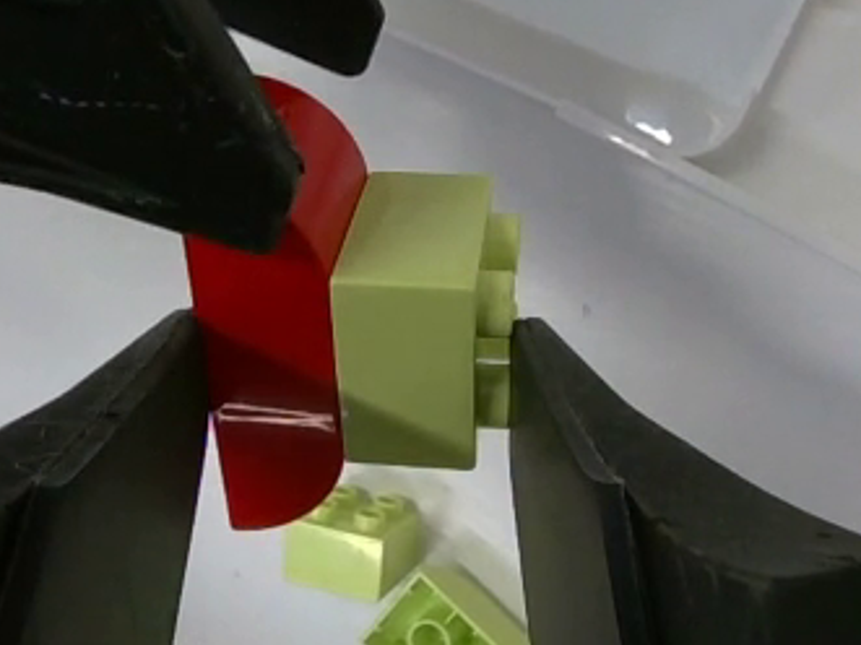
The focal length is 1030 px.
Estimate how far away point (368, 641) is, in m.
0.306
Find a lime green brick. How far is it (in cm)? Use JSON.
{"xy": [446, 641], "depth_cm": 30.0}
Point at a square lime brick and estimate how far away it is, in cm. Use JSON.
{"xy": [422, 276], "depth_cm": 13.2}
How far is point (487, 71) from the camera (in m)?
0.314
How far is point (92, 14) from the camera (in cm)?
10.8
